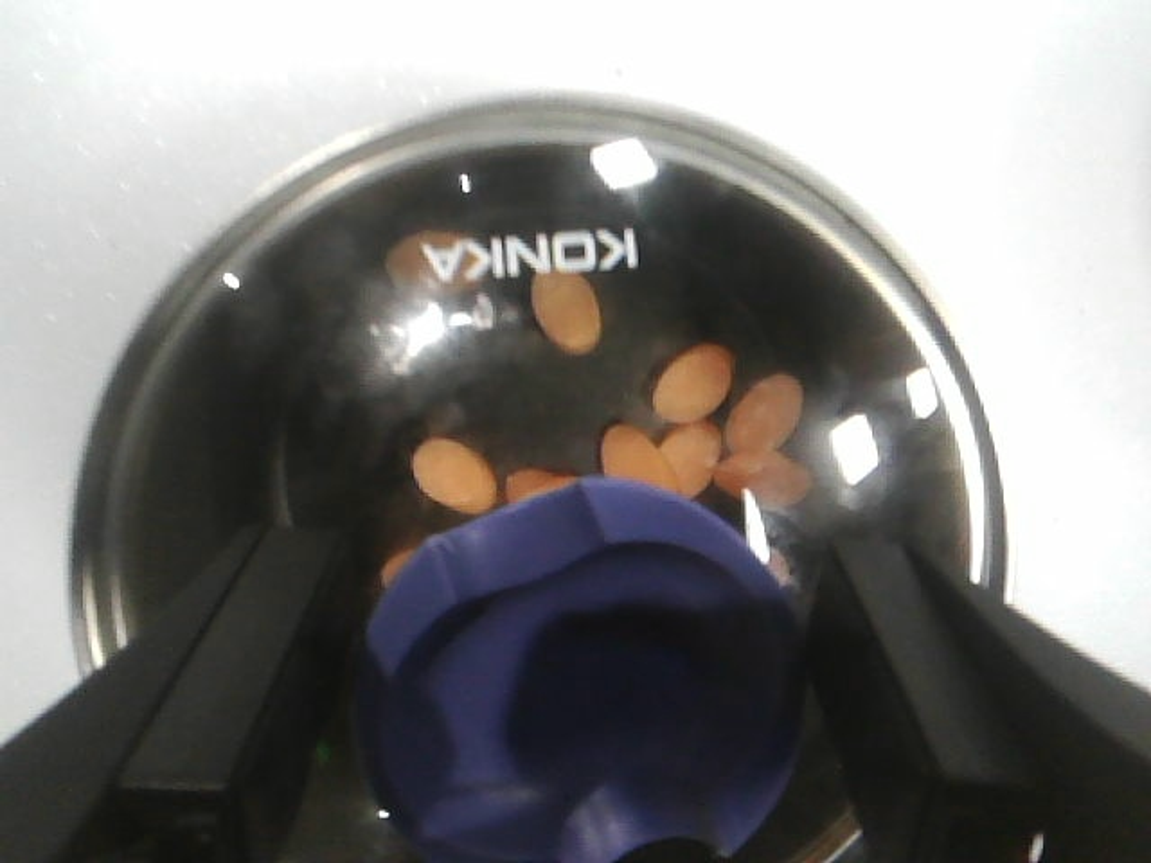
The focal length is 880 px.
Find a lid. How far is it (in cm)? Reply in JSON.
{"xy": [509, 301], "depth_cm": 23.2}
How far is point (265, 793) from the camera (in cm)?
7.6
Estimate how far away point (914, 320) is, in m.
0.19
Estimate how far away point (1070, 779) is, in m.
0.07
